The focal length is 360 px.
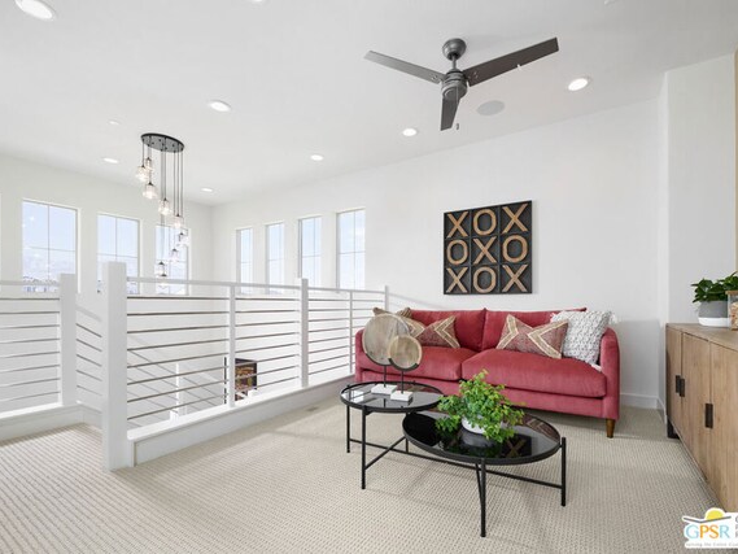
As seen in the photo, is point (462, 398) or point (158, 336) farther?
point (158, 336)

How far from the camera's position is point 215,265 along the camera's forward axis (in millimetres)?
7060

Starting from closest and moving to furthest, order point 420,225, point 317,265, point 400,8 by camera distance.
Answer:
1. point 400,8
2. point 420,225
3. point 317,265

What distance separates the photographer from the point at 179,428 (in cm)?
247

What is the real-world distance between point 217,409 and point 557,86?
3781mm

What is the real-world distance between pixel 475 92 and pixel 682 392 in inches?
105

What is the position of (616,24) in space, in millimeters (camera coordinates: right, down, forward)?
(1594, -1625, 2239)

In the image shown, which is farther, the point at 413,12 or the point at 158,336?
the point at 158,336

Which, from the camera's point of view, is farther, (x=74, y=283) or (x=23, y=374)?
(x=23, y=374)

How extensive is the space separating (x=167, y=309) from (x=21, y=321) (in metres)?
1.80

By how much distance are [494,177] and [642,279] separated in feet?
5.79

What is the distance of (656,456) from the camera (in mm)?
2152

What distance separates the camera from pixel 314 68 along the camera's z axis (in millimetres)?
2795

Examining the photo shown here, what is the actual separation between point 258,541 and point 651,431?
2.72 metres

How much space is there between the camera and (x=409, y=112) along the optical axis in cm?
343

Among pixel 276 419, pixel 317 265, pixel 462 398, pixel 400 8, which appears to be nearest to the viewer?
pixel 462 398

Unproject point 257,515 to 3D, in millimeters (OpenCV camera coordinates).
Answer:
(-516, 1113, 1715)

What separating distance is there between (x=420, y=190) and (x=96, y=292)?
4.77 metres

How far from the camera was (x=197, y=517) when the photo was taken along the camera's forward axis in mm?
1727

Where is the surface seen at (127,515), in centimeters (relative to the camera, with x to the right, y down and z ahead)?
(-113, 112, 176)

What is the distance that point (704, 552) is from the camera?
137cm

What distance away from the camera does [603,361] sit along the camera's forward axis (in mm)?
2483

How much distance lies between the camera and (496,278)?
388 centimetres
